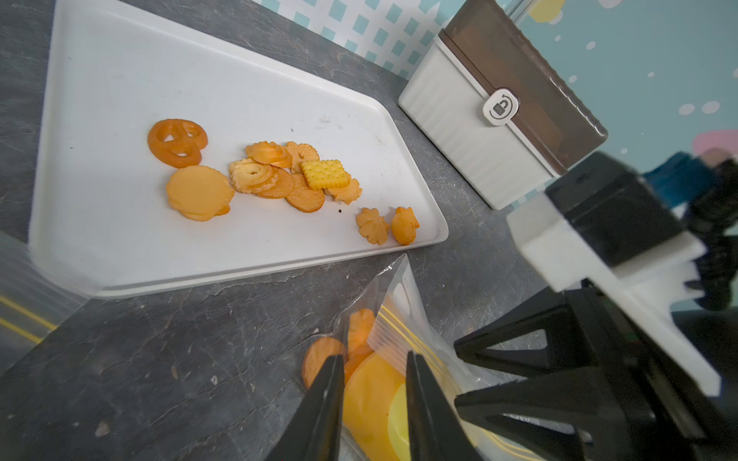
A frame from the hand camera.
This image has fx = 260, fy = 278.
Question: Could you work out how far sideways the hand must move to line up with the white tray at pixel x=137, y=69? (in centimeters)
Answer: left by 20.3

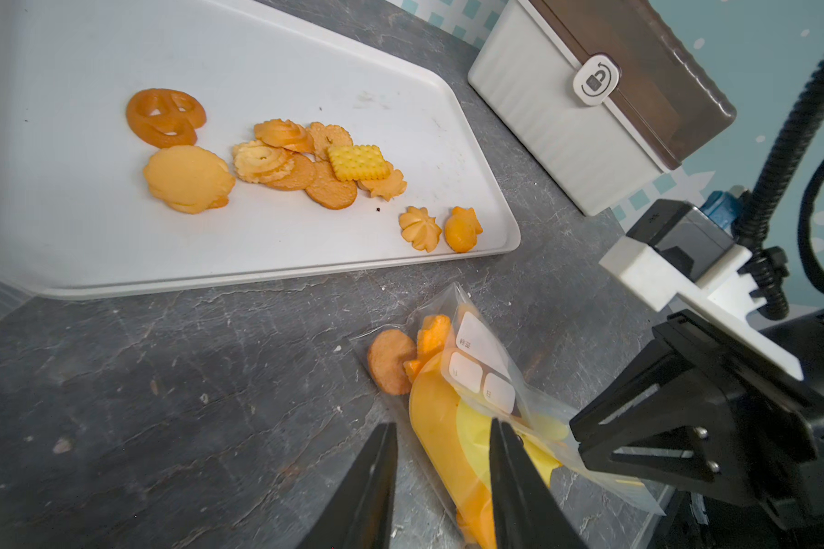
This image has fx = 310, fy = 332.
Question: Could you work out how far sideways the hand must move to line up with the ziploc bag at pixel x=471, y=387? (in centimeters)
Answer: right by 2.0

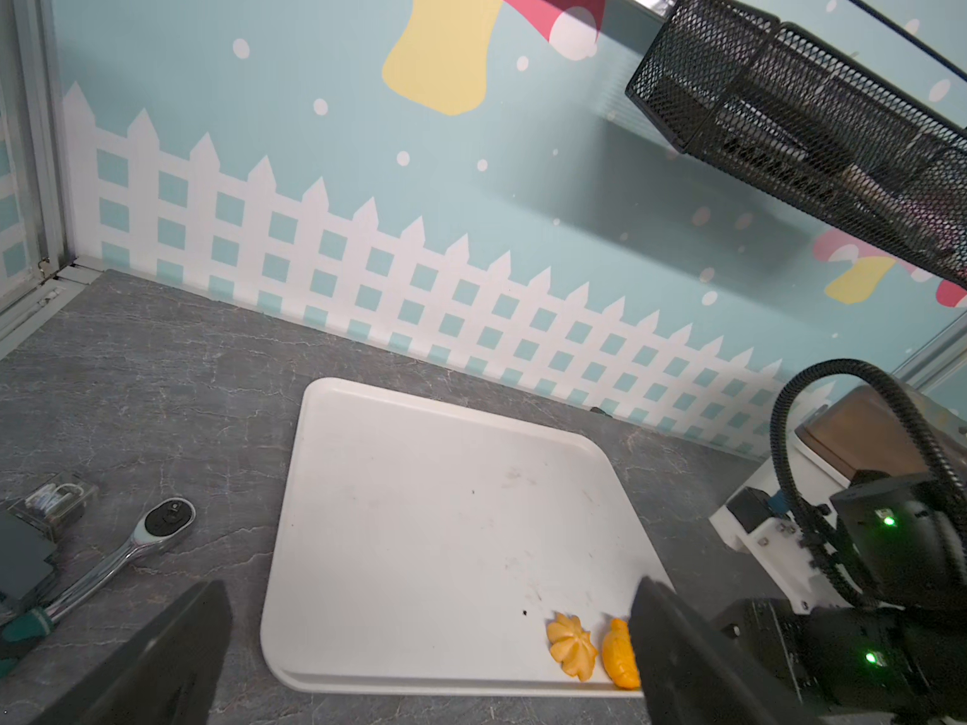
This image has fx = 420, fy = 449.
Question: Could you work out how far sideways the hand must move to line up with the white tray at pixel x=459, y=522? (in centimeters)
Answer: right by 3.2

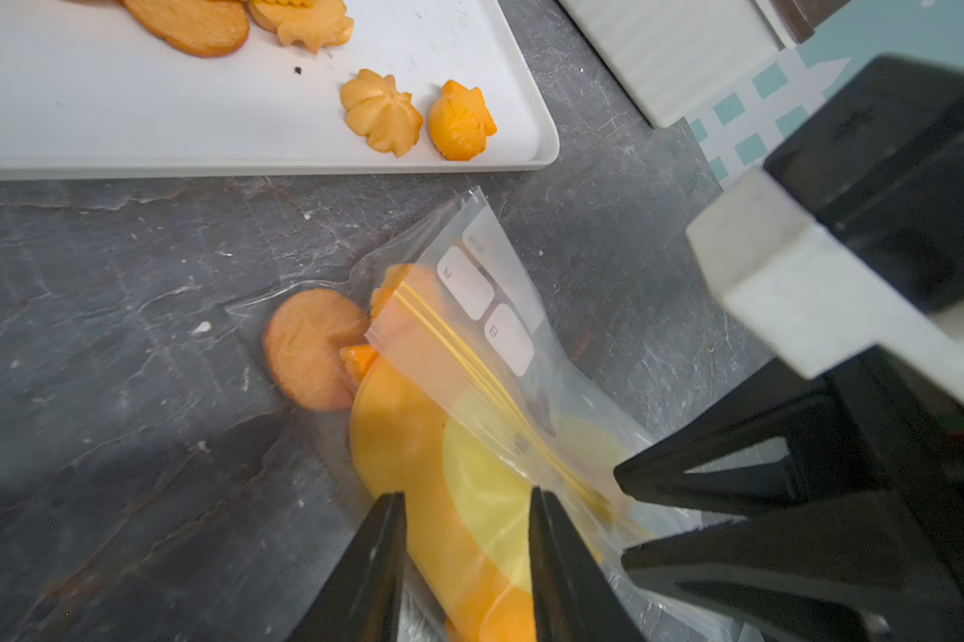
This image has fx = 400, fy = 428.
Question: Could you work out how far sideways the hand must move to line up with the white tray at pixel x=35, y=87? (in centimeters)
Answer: left by 13.2

